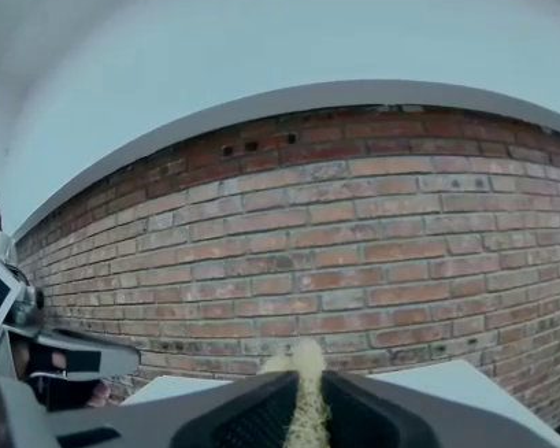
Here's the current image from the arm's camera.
What is the depth value of the sponge at pixel (300, 441)? Use a full sentence.
Seen from the camera, the sponge at pixel (300, 441) lies at a depth of 2.7 inches.
i need the depth for the surface at (282, 289)
Use a full sentence.
As far as I can tell, the surface at (282, 289) is 20.8 inches from the camera.
How much more distant than the surface at (293, 408) is the surface at (322, 281)? Use a full sentence.
Seen from the camera, the surface at (322, 281) lies further off than the surface at (293, 408) by about 16.7 inches.
Is the surface at (137, 333) or the surface at (388, 195) the nearer one? Use a full sentence.
Looking at the surface at (137, 333) and the surface at (388, 195), what sits nearer the lens is the surface at (388, 195).
Need depth of the surface at (133, 284) from the camera. Use a full sentence.
From where the picture was taken, the surface at (133, 284) is about 25.8 inches away.
is the camera less than 10 inches away from the surface at (290, 141)
Yes or no?
No.
